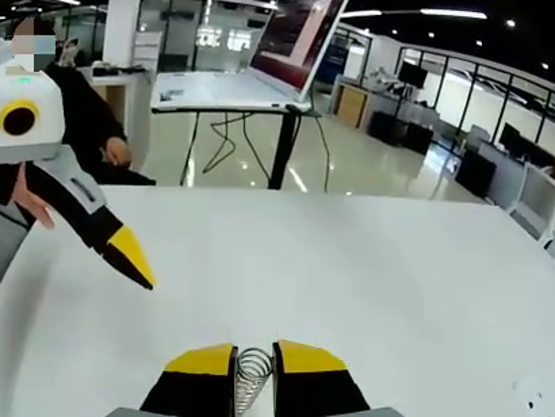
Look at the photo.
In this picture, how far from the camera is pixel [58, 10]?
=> ~295.7 centimeters
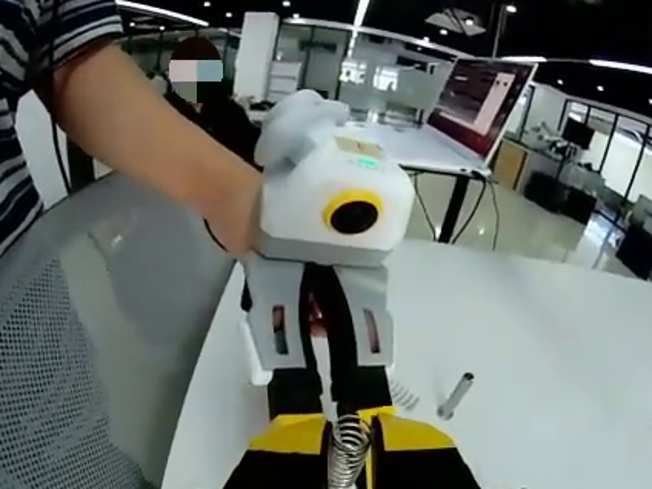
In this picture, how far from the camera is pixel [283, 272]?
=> ~16.9 centimeters
